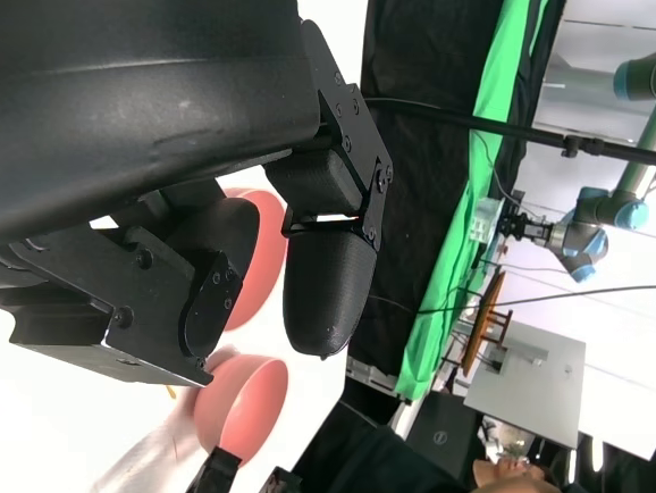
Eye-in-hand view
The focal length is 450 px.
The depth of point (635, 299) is 1.81 metres.
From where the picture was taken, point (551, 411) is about 1.47 metres away.
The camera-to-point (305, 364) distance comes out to 0.68 metres.
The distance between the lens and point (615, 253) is 1.79 metres.
